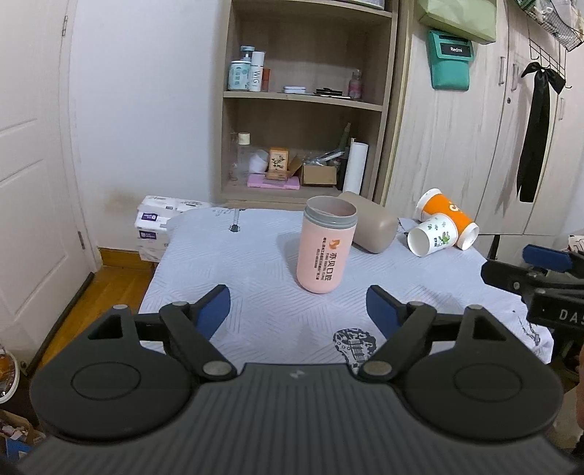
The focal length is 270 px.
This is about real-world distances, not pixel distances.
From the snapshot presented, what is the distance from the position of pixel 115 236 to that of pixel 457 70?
1.649m

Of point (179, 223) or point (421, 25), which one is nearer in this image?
point (179, 223)

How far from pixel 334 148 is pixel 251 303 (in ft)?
2.773

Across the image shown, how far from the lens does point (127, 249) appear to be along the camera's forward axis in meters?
1.295

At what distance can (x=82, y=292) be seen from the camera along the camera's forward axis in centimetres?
111.1

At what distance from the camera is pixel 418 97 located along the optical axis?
63.6 centimetres

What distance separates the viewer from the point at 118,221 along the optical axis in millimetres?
1210

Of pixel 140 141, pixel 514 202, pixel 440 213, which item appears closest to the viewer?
pixel 440 213

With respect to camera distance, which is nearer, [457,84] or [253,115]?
[457,84]

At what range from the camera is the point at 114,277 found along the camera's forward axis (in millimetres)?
1272

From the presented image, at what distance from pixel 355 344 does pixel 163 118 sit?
1127 mm

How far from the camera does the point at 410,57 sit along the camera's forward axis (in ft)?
1.927

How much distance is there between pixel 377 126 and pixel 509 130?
1.608ft

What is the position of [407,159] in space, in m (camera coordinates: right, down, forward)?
(0.323, -0.195, 0.723)

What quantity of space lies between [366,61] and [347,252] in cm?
82.7

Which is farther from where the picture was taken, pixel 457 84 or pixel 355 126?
pixel 355 126

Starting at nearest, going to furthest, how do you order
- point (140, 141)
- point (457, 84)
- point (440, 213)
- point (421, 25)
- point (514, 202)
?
point (440, 213) < point (421, 25) < point (457, 84) < point (514, 202) < point (140, 141)

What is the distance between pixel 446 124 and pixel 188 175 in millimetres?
1035

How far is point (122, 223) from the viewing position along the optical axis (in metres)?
1.216

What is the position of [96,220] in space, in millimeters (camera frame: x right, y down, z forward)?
(-1070, -34, 1186)

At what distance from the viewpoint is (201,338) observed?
0.073m

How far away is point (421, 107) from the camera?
25.61 inches

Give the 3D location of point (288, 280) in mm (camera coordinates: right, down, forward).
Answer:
(-8, 72, 364)
